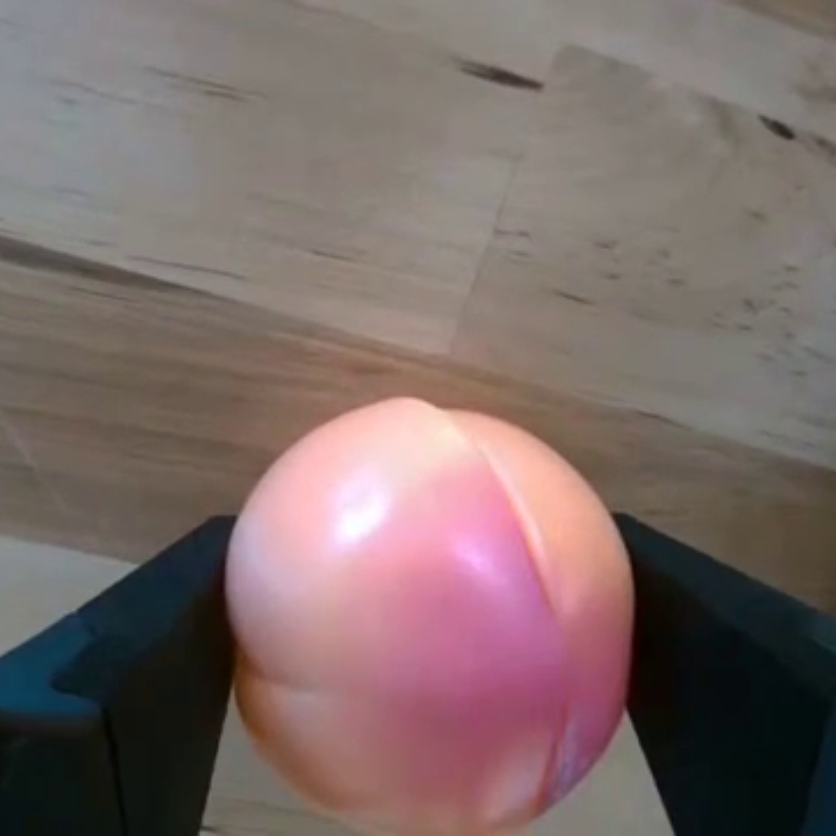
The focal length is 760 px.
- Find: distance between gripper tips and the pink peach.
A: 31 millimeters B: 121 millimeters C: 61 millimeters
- A
